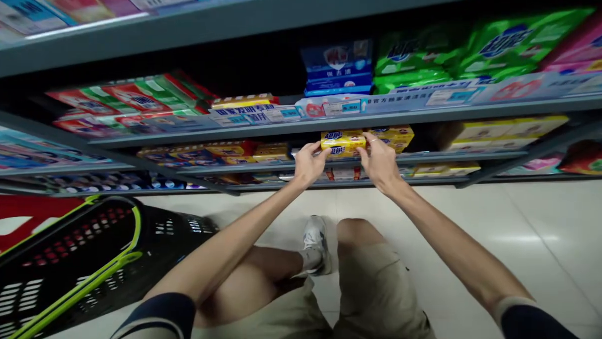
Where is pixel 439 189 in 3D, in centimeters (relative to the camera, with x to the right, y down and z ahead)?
(71.8, 13.8, 69.5)

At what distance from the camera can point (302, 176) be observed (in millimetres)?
331

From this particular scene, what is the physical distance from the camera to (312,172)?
339 millimetres

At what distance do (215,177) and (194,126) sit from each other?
1.451 feet

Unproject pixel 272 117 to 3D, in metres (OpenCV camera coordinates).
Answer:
(-0.056, -0.140, 0.329)

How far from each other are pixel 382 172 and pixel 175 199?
4.362ft

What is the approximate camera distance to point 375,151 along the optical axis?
283mm

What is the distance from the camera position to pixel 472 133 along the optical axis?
30.8cm

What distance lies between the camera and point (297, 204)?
0.786 meters

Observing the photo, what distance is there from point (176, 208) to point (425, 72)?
1419 mm

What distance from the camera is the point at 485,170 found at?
1.626ft

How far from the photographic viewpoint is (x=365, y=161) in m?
0.323

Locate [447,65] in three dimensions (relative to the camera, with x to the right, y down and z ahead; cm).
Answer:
(24.2, -23.1, 21.4)

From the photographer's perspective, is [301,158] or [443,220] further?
[301,158]

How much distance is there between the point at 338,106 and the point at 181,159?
55.7cm

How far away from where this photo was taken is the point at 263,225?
0.922 ft

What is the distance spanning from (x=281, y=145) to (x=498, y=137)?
1.974 feet

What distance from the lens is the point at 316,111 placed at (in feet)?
0.970

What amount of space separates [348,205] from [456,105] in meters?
0.687
